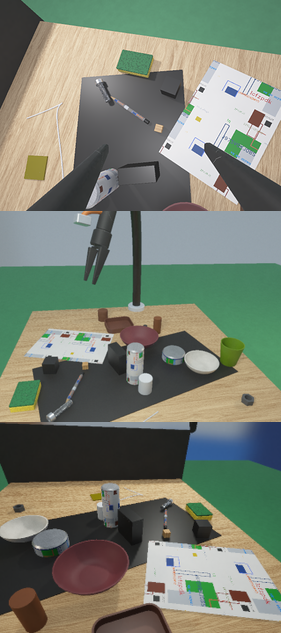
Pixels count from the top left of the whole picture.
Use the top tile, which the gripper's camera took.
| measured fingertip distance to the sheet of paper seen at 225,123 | 0.34 m. |
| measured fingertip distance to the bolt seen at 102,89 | 0.37 m. |
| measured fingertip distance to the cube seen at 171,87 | 0.30 m. |
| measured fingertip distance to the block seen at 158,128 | 0.28 m. |
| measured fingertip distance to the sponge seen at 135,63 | 0.37 m. |
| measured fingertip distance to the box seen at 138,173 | 0.24 m. |
